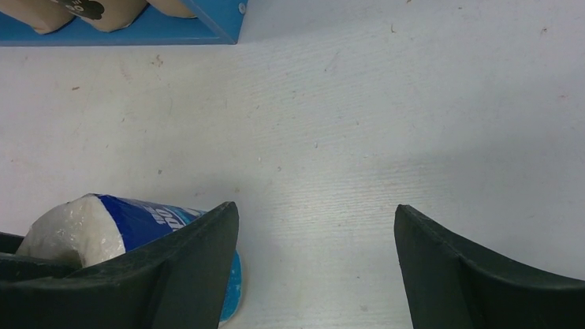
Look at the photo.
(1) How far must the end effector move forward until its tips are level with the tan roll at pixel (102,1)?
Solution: 27.0cm or so.
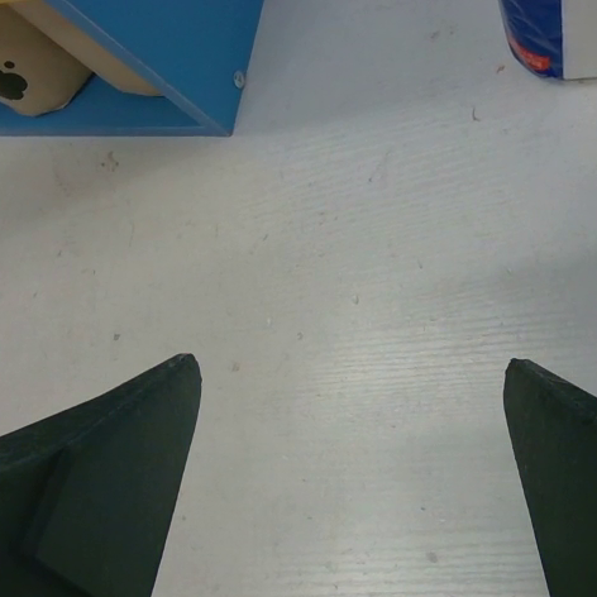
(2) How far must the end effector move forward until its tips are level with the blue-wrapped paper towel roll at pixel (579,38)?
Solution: 16.3cm or so.
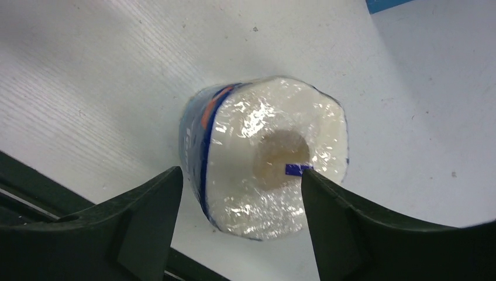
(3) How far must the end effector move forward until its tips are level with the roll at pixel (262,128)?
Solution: 1.8cm or so.
